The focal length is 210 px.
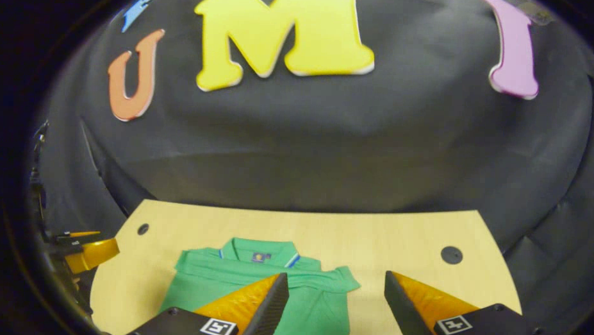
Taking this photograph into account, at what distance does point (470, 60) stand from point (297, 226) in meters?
0.55

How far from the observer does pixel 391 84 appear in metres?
0.30

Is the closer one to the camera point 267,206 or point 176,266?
point 176,266

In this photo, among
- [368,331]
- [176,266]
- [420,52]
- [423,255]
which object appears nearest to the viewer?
[368,331]

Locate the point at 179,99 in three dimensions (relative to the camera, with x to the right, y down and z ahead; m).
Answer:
(-0.290, -0.189, 0.411)

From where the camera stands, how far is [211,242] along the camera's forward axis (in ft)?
1.47

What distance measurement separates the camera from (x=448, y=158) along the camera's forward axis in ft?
1.13

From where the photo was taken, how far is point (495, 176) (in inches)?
12.78

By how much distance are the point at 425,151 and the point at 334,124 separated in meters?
0.19

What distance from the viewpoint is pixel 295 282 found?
0.33 meters

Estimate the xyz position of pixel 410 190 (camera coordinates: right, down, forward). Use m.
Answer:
(0.258, 0.057, 0.415)

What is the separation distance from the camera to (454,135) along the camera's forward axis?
31.1 cm

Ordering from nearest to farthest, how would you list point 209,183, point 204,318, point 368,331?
point 204,318 < point 368,331 < point 209,183

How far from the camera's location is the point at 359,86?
1.036 ft

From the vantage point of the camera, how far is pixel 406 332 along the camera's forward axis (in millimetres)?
65

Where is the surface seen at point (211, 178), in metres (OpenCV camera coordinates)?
(-0.233, 0.028, 0.519)

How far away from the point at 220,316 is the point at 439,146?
1.433ft

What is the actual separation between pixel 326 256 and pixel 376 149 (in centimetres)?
26.3

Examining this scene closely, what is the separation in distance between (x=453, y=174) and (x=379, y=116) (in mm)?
236

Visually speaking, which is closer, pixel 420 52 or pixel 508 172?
pixel 420 52

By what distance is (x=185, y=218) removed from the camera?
0.54m

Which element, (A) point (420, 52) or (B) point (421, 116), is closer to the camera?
(A) point (420, 52)

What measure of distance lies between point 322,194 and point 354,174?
0.10 m
